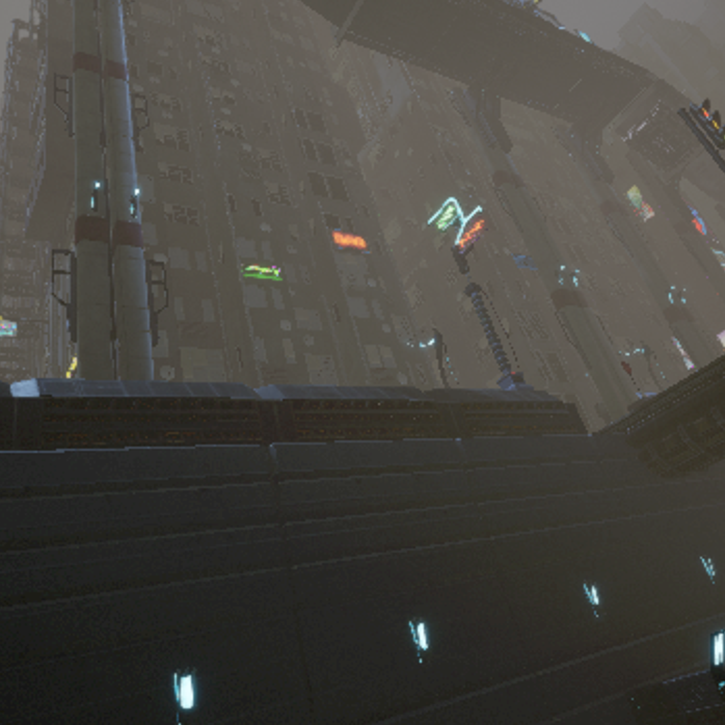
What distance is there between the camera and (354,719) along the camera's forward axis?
1460 cm

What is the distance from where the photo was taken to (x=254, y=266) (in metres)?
32.5

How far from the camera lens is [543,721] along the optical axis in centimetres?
1672

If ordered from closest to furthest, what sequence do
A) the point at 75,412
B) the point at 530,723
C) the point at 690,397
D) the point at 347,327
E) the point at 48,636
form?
1. the point at 48,636
2. the point at 75,412
3. the point at 530,723
4. the point at 690,397
5. the point at 347,327

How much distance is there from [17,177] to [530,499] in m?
41.0

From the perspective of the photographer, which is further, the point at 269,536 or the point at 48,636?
the point at 269,536

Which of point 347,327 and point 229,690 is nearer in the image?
point 229,690

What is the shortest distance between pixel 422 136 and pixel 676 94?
63.1 feet

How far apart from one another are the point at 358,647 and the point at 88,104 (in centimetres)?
2151

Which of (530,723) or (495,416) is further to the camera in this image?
(495,416)

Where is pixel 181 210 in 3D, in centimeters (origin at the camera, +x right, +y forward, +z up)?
(-959, 3441, 821)

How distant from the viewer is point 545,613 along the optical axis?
18.5 m

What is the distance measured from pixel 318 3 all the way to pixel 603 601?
32.4 metres

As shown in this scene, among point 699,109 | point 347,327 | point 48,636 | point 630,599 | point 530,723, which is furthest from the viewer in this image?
point 347,327

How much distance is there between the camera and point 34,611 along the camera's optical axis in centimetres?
1233

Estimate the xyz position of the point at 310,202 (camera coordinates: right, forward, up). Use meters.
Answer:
(-3.06, 37.99, 9.58)

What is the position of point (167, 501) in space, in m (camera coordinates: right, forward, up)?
(-4.07, 14.46, -2.75)

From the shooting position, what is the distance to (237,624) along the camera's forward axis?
46.8ft

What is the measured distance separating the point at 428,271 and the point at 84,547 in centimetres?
3714

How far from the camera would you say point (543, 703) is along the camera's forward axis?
16.9 metres

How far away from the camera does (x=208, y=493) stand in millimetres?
15025

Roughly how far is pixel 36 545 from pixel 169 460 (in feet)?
9.68

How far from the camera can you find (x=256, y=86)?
43.4m
